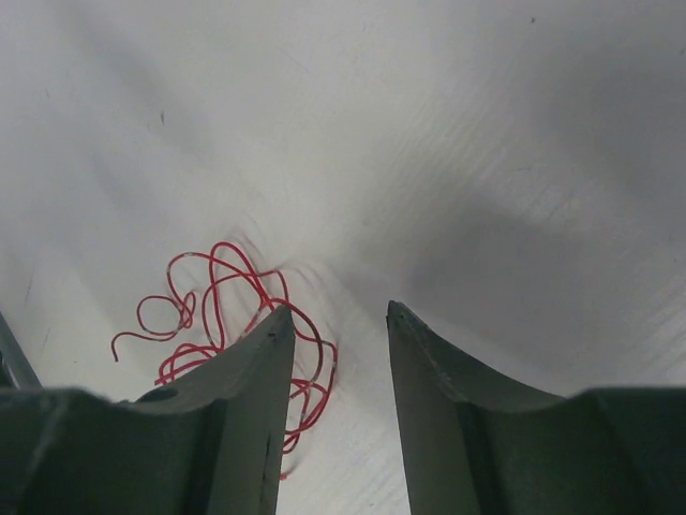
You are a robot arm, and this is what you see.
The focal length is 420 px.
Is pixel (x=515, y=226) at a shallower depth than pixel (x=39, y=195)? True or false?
true

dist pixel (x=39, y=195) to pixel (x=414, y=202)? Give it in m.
roughly 0.301 m

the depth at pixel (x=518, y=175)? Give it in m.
roughly 0.131 m

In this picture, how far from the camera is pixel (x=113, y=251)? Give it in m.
roughly 0.263 m

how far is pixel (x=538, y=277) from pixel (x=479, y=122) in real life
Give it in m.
roughly 0.053 m

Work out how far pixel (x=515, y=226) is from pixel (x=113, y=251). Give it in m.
roughly 0.239 m

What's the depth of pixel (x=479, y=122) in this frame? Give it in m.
roughly 0.135 m

